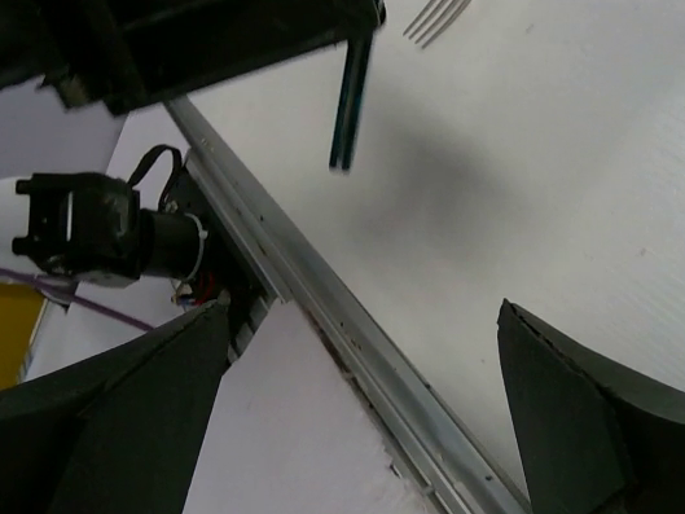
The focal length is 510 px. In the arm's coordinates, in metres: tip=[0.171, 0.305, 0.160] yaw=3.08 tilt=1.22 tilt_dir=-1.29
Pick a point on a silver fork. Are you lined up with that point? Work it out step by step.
Silver fork: pixel (448, 4)
Where the gripper would land, going straight down: (565, 336)
Error right in the picture: about -0.061 m
Error up in the picture: about 0.218 m
Picture right, in the arm's axes = (cos(yaw), sin(yaw)) = (cos(3.08), sin(3.08)) = (-0.998, 0.062)
Picture up, in the arm's axes = (-sin(yaw), cos(yaw)) = (-0.062, -0.998)
Move = error right * picture right + error up * picture up = -0.061 * (-0.998, 0.062) + 0.218 * (-0.062, -0.998) = (0.047, -0.221) m
Goal = tip + move = (0.171, 0.305) + (0.047, -0.221) = (0.218, 0.084) m
Length of the move = sqrt(0.047^2 + (-0.221)^2) = 0.226 m
Lined up (within 0.02 m)? 0.226 >= 0.02, so no
